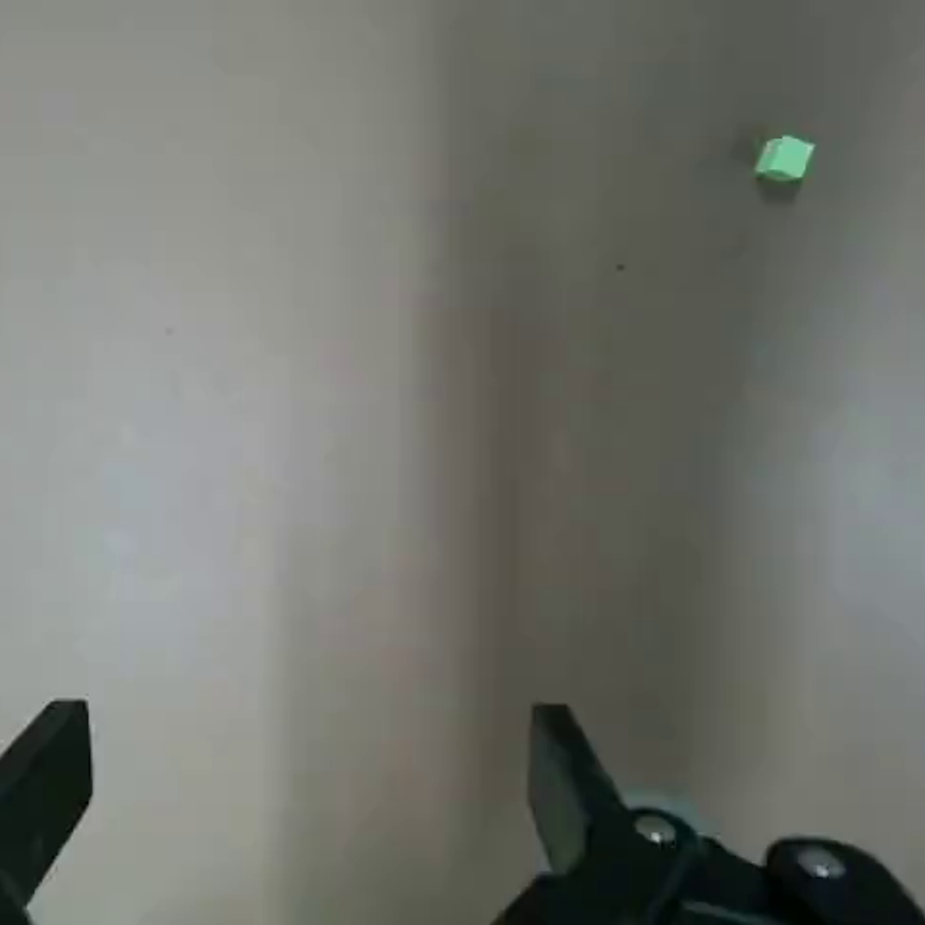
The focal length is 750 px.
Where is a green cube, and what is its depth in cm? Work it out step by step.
Position in the image: (785, 155)
Edge pixels: (763, 152), (806, 167)
Size in pixels = sqrt((806 - 763)^2 + (167 - 152)^2) = 46 px
True size: about 2.8 cm
Depth = focal length * true size / size in pixels = 750 * 2.8 / 46 = 45.7 cm
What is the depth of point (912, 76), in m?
0.463
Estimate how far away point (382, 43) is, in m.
0.460
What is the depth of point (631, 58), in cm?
46.1
